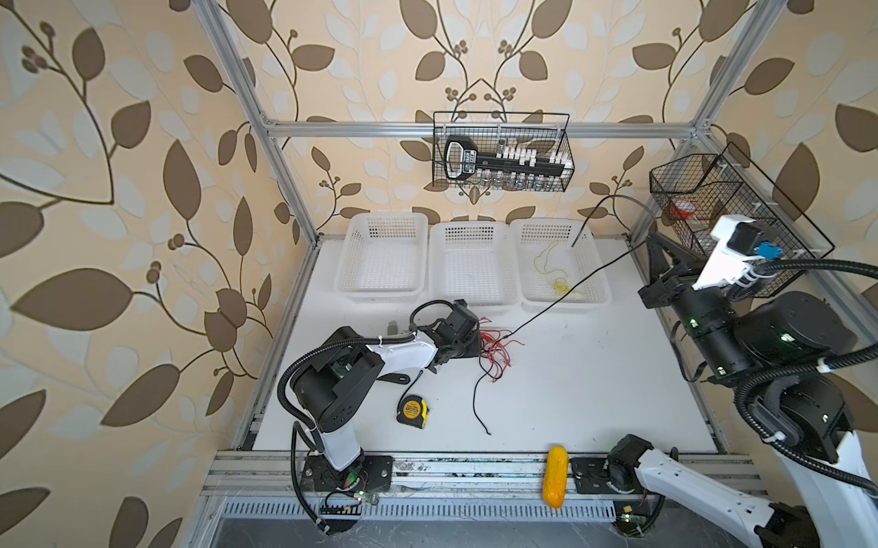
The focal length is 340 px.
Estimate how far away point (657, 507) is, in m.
0.705
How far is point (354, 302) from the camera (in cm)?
104.0
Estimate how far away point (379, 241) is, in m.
1.204
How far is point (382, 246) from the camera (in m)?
1.203
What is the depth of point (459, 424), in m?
0.817
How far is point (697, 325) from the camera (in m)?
0.407
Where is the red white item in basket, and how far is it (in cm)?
(684, 209), 81.4 cm
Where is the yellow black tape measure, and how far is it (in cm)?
(413, 411), 81.3 cm
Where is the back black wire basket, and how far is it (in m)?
(472, 151), 0.834 m
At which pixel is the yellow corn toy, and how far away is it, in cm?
(556, 465), 73.4 cm
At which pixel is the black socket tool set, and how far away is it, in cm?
(463, 160), 85.6 cm
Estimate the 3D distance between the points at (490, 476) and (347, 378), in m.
0.481
